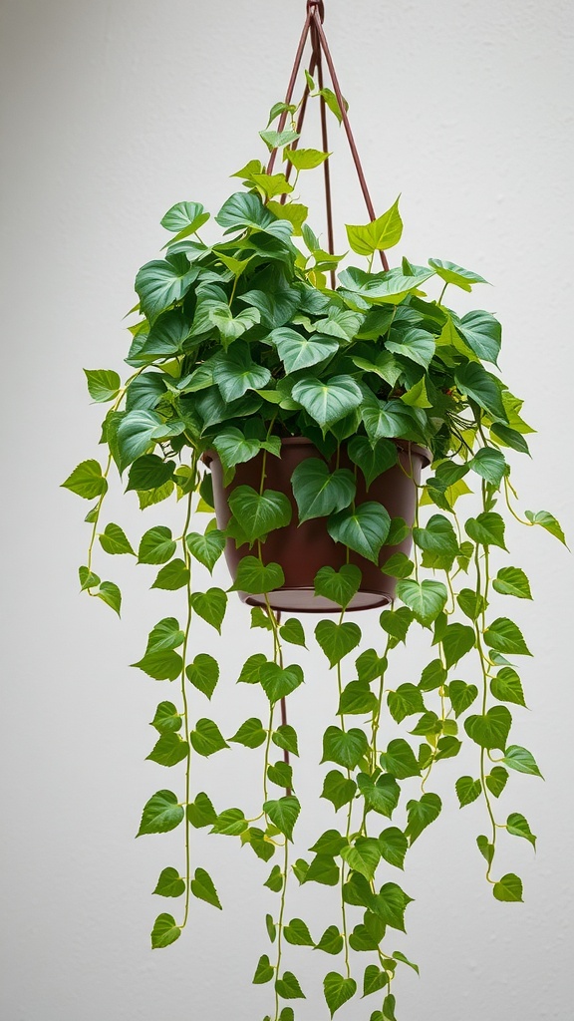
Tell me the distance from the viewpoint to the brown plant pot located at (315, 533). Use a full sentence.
From the lens, the brown plant pot located at (315, 533) is about 161.9 centimeters away.
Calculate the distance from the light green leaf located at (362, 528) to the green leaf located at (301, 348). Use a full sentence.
Taking depth into account, the light green leaf located at (362, 528) and the green leaf located at (301, 348) are 20.2 centimeters apart.
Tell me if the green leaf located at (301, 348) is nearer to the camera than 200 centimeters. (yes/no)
Yes
